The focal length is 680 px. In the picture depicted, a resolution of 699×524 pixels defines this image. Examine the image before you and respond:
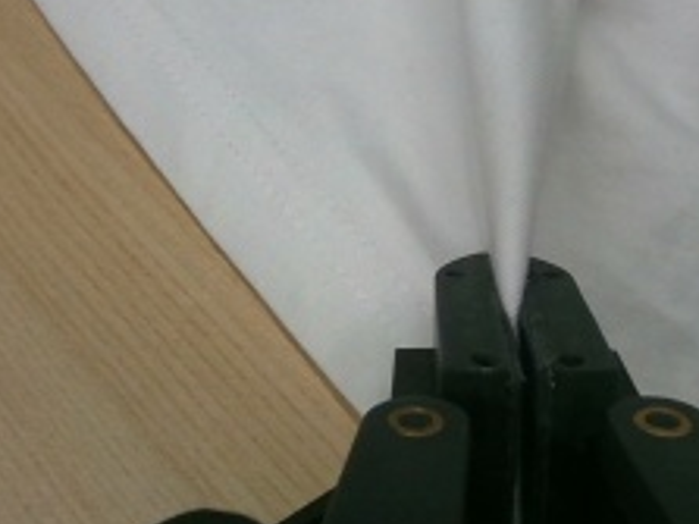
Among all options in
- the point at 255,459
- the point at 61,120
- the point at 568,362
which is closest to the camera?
the point at 568,362

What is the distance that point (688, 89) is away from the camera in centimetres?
12.3

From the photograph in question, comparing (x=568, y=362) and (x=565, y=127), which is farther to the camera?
(x=565, y=127)

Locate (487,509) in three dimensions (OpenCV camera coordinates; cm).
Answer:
(1.6, 2.9, 7.6)

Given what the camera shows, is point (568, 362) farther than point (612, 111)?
No

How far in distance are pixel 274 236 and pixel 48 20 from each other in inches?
2.86

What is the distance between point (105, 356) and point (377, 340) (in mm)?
49

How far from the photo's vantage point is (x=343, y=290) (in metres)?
0.122

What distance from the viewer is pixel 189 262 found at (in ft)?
0.424

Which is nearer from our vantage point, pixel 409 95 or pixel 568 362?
pixel 568 362

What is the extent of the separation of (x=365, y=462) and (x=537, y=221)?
0.055 meters

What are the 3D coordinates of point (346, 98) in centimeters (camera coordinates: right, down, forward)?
(0.0, -3.2, 13.5)

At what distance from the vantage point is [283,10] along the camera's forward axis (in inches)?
5.67

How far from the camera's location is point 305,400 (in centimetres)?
11.7

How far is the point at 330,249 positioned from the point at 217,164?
29 mm

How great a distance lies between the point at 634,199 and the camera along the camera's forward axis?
118 millimetres

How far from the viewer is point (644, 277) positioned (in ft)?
0.363

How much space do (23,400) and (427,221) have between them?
77mm

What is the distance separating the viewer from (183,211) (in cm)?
13.3

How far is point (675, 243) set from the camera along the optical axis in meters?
0.114

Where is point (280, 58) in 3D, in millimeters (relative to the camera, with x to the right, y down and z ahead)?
(-13, -41, 140)

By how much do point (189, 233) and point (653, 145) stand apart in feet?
0.288

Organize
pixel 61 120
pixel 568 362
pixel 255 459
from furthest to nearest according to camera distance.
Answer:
pixel 61 120
pixel 255 459
pixel 568 362
